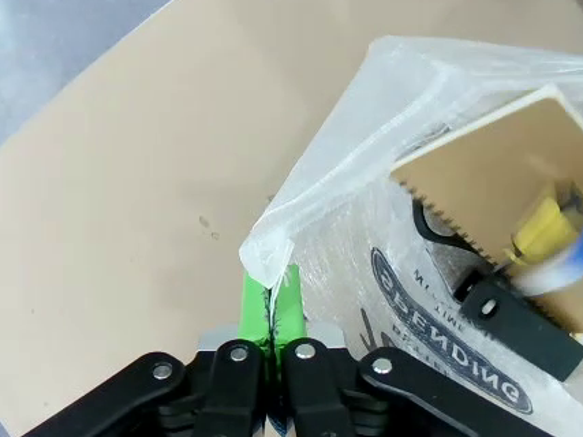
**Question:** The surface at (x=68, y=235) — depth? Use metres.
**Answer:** Depth: 0.403 m.

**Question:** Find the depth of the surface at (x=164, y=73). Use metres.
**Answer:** The depth is 0.382 m.

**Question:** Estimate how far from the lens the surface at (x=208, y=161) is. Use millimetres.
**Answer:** Approximately 384 mm.

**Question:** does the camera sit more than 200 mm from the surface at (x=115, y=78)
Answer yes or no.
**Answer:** yes

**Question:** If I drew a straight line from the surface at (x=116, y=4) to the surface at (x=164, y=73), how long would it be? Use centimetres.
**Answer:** Roughly 112.6 cm in a straight line.

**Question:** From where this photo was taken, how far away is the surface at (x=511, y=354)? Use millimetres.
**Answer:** About 309 mm.

